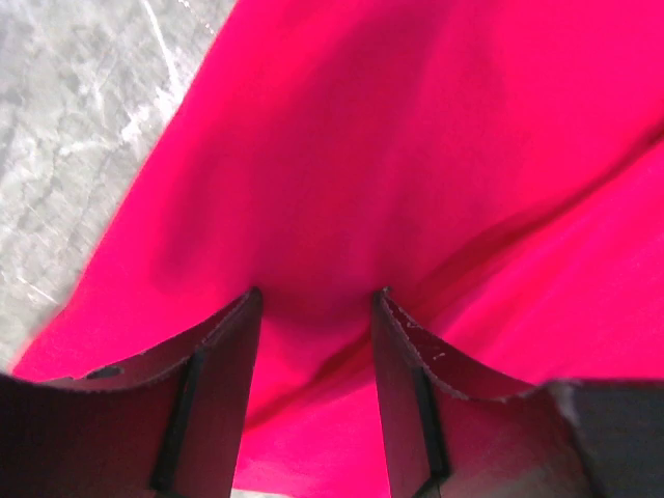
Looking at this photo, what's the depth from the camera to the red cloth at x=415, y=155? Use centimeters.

approx. 12.1 centimeters

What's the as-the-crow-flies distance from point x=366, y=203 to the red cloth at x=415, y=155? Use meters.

approx. 0.021 meters

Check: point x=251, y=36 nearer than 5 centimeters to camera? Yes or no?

no

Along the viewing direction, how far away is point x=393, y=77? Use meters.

approx. 0.111 meters

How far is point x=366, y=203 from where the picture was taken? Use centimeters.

approx. 12.7 centimeters

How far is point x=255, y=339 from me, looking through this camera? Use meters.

approx. 0.139 meters

